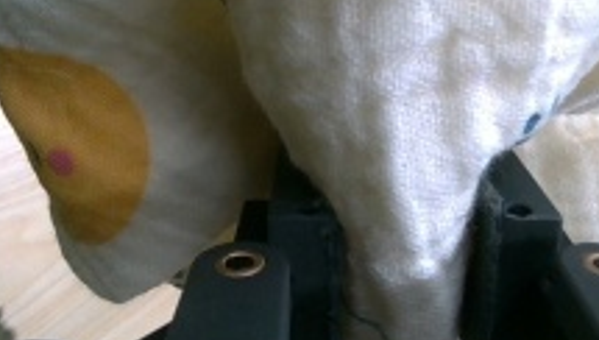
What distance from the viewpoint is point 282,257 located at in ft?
0.240

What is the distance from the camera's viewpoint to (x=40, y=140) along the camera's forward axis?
0.094 m

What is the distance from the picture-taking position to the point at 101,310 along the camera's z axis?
307 mm

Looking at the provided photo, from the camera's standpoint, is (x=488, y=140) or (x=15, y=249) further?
(x=15, y=249)

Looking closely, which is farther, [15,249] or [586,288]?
[15,249]

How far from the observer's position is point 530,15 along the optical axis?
72 mm

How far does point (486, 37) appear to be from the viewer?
72mm

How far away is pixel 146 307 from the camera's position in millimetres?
324

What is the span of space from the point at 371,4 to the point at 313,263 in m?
0.034

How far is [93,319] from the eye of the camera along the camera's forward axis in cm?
30.3

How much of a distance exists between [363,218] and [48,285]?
25.6 cm

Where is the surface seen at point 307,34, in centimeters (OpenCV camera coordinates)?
(0.1, -1.7, 7.3)

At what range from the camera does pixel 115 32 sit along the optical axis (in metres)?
0.088

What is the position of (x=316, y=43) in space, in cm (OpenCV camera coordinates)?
(0.2, -1.6, 7.3)

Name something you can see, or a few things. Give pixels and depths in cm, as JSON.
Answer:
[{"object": "cloth", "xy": [399, 62], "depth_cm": 7.2}]

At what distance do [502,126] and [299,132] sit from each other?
0.088 feet

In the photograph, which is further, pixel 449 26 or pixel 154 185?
pixel 154 185

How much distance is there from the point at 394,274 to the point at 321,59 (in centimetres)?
3.0
